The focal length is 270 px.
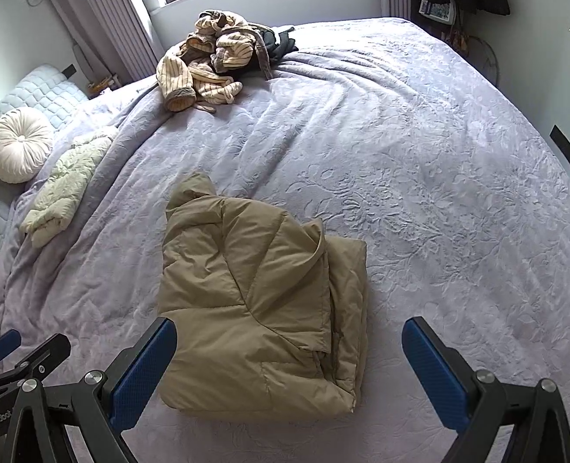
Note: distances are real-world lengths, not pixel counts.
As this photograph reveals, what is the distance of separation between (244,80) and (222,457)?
93.5 cm

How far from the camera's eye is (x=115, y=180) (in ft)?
2.09

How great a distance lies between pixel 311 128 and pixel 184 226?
0.35 metres

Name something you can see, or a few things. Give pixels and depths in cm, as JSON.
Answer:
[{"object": "bed", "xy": [448, 173], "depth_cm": 42.9}]

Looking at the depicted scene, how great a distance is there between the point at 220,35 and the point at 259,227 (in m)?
0.80

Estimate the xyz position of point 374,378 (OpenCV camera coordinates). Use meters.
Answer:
(0.114, 0.188, 0.296)

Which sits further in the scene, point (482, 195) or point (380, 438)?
point (482, 195)

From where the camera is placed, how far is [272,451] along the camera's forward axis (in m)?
0.26

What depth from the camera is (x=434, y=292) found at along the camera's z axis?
1.088 ft

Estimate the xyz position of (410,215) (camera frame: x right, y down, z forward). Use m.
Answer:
(0.206, -0.028, 0.410)

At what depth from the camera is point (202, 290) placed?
1.184 feet

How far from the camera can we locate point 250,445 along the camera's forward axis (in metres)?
0.27

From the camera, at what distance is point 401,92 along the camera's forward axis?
1.948ft

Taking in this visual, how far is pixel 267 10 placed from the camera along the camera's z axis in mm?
1258

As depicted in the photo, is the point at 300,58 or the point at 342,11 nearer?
the point at 300,58

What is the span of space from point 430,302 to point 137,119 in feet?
2.87

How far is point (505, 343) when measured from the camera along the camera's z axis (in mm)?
258

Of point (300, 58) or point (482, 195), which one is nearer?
point (482, 195)
